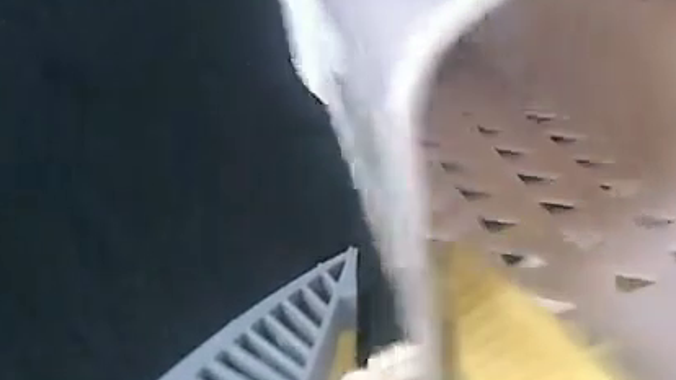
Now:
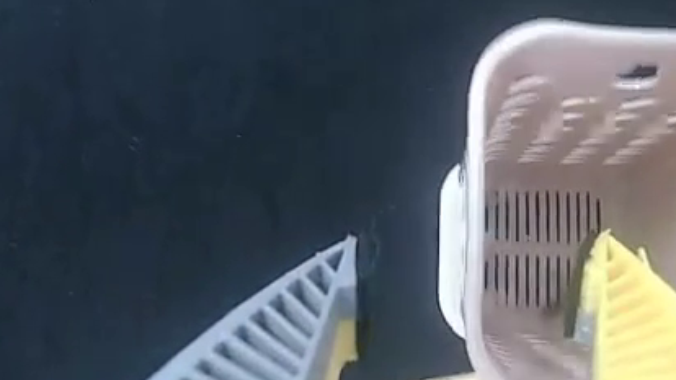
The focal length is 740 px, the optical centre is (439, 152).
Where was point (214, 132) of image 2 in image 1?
[18, 136]
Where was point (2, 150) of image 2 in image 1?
out of view
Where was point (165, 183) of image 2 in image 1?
out of view
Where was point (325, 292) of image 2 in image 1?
on the gripper
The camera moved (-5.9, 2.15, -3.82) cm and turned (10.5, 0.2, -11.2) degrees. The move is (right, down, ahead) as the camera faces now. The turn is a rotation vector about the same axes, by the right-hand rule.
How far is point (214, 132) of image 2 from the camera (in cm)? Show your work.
Same point in image 1: (18, 136)
Lens distortion: small
Without the rotation = (18, 136) rotated by (-10.5, -0.2, 11.2) degrees = (11, 189)
Shift in x = 11 - 214 = -203 px
Pixels from centre = 11 - 439 = -428 px
Depth = (focal length · move right - pixels from centre · move ahead) / shift = (740 · (-5.9) - (-428) · (-3.82)) / (-203) = (-4366 - 1634.96) / (-203) = -6000.96 / (-203) = 29.6 cm
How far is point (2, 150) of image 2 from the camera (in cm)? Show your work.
Same point in image 1: out of view, so can't triangulate
Depth ≈ 29.3 cm
